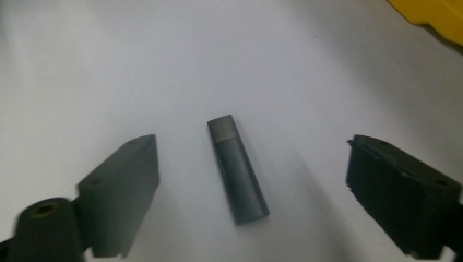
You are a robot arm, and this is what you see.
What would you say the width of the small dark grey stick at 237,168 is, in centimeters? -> 1.7
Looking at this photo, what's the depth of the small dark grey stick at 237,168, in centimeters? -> 13.0
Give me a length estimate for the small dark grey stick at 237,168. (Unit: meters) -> 0.061
